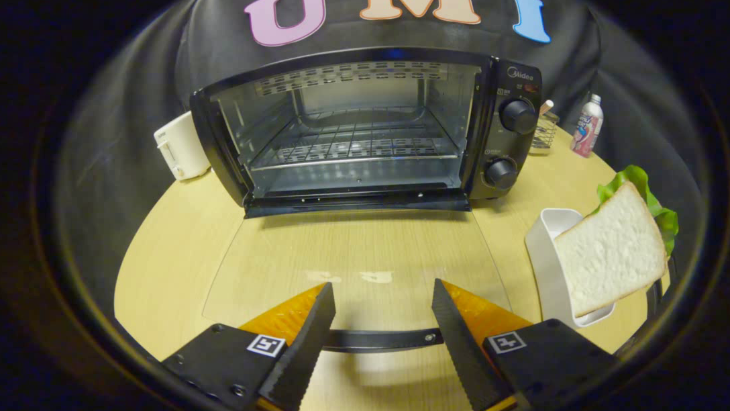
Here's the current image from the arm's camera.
(1) Estimate the real-world distance between pixel (347, 186) and pixel (221, 121). [cm]
Solution: Roughly 17.2 centimetres
(2) Please tell me the depth of pixel (221, 121) as seen from the camera. [cm]
Solution: Roughly 17.6 centimetres
(3) Along the viewing direction, how far away is pixel (347, 186) in cm?
Solution: Roughly 25.9 centimetres
(4) Distance of pixel (341, 356) from the lens in cm?
Solution: Roughly 12.9 centimetres
(5) does pixel (440, 291) exceed 8.6 centimetres in distance from the camera
(Y/N)
Solution: Y
(6) So how far is pixel (341, 356) from pixel (402, 249) in cm?
Solution: Roughly 13.3 centimetres
(7) Can you tell if pixel (423, 314) is closer to the camera than pixel (482, 193)? (Y/N)
Solution: Y
(8) Please verify whether the lens is less than 9 centimetres from pixel (402, 249). (Y/N)
Solution: N
